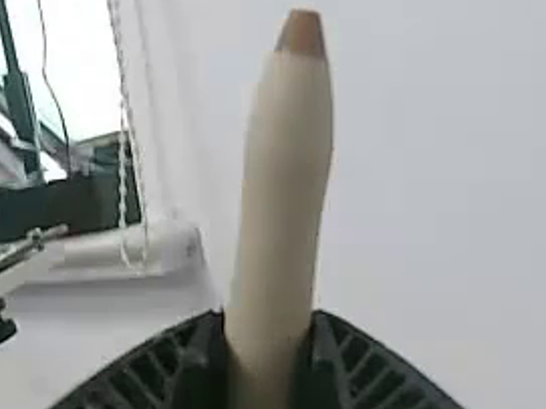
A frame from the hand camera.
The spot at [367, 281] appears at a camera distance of 59 cm.
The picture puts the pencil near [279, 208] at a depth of 12 cm.
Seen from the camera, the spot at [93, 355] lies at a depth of 83 cm.
